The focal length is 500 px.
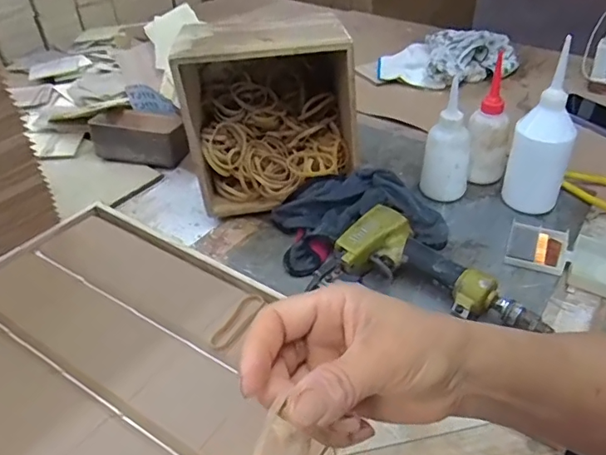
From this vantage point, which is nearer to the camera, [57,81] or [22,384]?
[22,384]

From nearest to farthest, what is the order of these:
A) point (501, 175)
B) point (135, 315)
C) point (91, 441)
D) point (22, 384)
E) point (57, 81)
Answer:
1. point (91, 441)
2. point (22, 384)
3. point (135, 315)
4. point (501, 175)
5. point (57, 81)

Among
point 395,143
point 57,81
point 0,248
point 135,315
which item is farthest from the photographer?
point 57,81

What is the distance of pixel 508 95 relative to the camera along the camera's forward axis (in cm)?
92.2

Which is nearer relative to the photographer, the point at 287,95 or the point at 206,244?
the point at 206,244

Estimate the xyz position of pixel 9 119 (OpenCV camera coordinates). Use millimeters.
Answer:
(-309, -114, 577)

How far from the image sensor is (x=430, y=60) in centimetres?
92.9

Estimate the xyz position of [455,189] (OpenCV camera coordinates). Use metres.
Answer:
(0.204, -0.051, 0.655)

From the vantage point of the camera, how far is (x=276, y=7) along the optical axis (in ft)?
4.887

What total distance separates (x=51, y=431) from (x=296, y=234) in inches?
12.59

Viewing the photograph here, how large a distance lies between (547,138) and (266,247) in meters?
0.359

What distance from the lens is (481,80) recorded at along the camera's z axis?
0.981m

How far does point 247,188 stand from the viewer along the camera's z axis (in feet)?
2.144

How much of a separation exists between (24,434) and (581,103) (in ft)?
3.127

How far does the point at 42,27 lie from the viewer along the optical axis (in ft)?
3.739

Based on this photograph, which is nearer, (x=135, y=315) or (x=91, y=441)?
(x=91, y=441)

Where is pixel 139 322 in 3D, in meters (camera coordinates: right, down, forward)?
(-0.166, 0.097, 0.536)

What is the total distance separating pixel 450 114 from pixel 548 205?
0.244 meters

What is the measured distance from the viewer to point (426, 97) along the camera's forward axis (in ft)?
3.061

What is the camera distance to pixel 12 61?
112.6 centimetres

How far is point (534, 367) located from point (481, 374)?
41mm

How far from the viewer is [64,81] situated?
1016mm

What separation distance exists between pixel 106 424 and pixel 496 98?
564 millimetres
